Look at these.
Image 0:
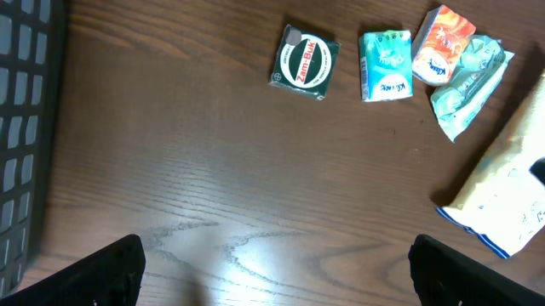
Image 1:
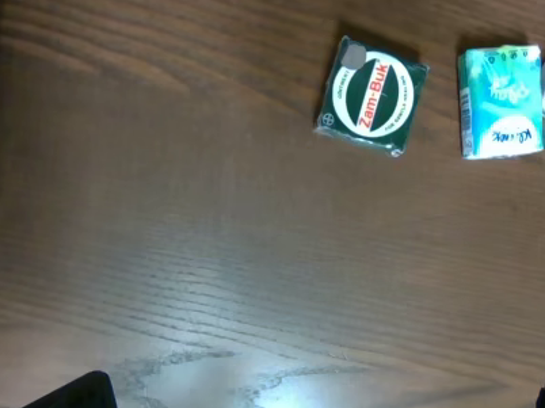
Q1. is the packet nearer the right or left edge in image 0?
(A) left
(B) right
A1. B

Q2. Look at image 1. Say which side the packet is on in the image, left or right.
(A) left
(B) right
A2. B

